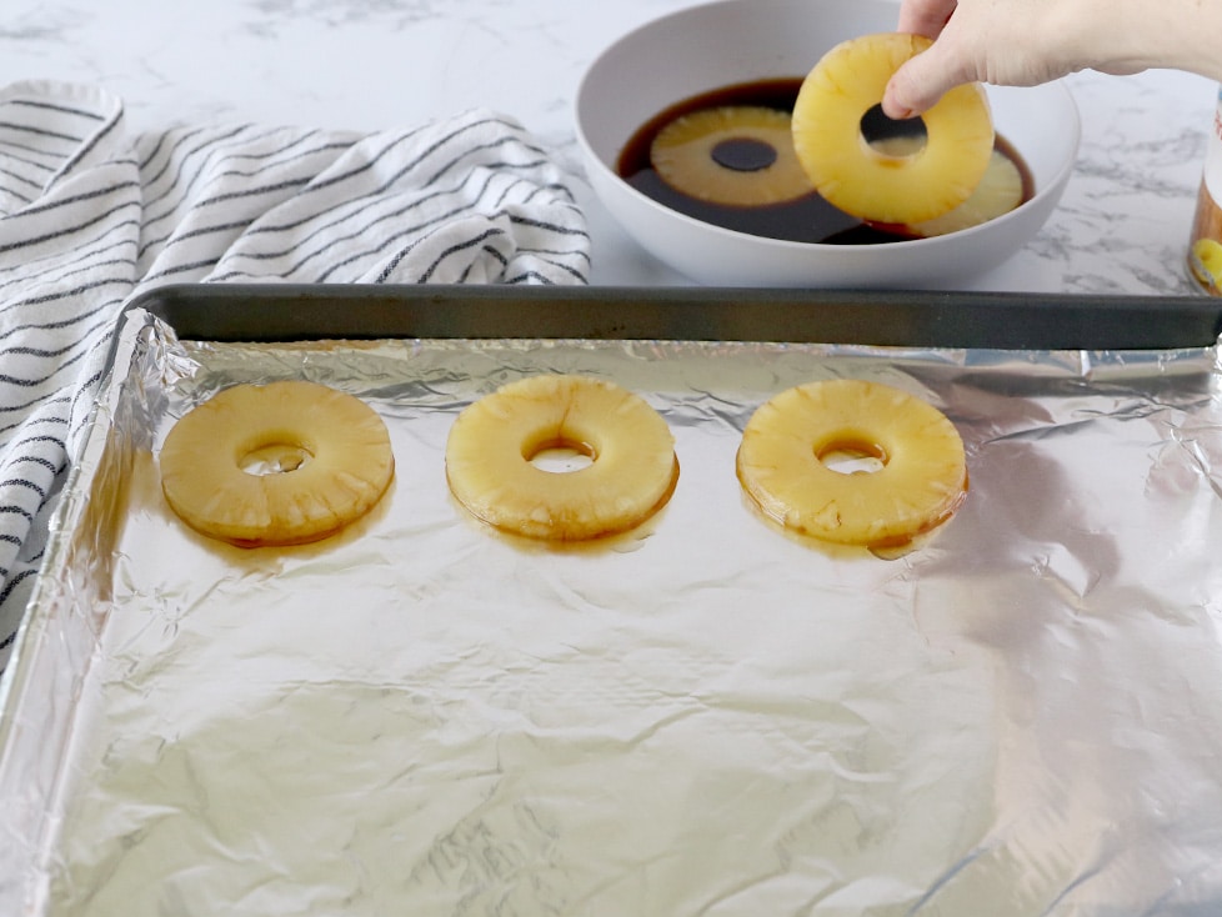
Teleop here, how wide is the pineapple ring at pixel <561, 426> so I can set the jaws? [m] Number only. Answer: 0.087
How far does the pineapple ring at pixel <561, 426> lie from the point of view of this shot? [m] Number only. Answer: 0.785
